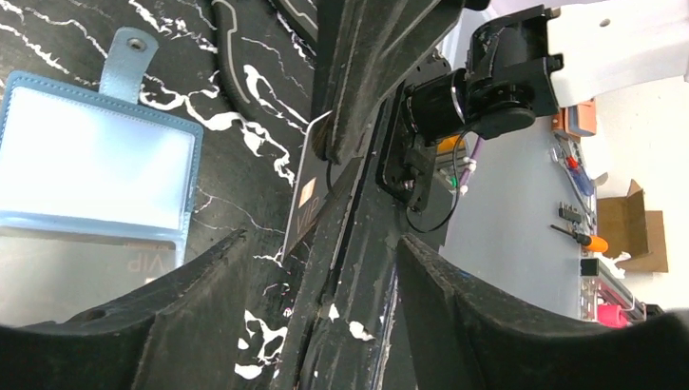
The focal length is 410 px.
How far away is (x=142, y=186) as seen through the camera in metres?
0.230

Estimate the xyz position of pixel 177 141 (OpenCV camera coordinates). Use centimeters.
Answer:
(-10.2, -3.3, 24.6)

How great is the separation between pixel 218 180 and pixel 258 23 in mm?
134

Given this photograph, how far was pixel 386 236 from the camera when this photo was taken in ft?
1.272

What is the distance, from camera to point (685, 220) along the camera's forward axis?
1598mm

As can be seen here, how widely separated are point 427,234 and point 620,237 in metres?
1.615

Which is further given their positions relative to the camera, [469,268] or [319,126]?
[469,268]

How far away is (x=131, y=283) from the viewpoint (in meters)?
0.215

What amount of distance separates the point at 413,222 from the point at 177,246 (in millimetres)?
244

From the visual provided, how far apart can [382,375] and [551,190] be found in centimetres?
46.7

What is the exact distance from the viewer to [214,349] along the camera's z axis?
0.325 ft

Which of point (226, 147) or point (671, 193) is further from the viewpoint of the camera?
point (671, 193)

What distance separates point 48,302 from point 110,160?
0.254ft

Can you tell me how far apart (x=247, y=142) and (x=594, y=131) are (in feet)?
2.076

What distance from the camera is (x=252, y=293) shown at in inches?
11.03

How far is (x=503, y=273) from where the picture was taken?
20.52 inches

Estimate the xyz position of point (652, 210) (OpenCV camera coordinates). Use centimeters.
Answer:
(122.3, 6.2, 166.3)

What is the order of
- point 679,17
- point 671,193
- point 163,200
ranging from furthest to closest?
point 671,193, point 679,17, point 163,200

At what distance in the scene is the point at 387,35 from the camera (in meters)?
0.123

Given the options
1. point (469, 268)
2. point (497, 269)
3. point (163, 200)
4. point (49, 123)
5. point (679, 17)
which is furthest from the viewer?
point (497, 269)

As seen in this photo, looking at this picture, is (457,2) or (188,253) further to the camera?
(188,253)

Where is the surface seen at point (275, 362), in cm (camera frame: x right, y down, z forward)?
(-4.8, 11.6, 28.4)

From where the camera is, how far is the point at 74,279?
19.6cm
